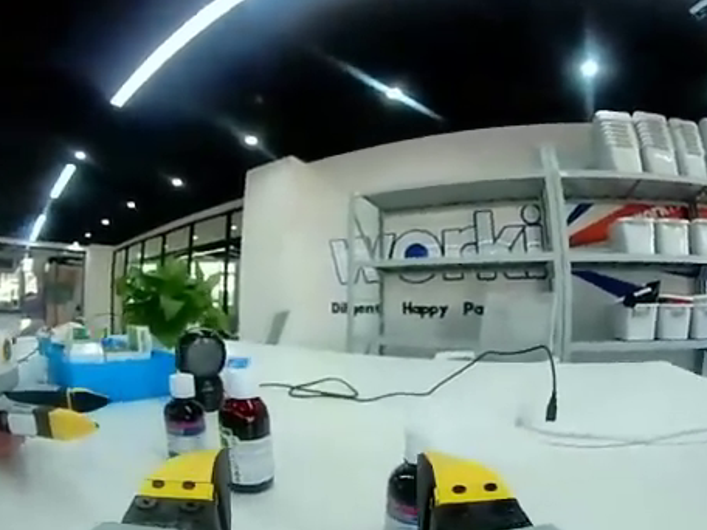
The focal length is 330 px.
Estimate the distance between the camera and the small dark bottle near (402, 505). (in m)
0.16
Along the viewing direction, how far away is the surface at (577, 113) in m?
2.24
Which is closer to the camera if you compare the surface at (580, 275) and the surface at (422, 228)?
surface at (580, 275)
How far does the surface at (593, 267) lie from the point of view of this shot in m?
2.01
Between the surface at (422, 228) and the small dark bottle near (402, 505), what's the distance in m?
2.75
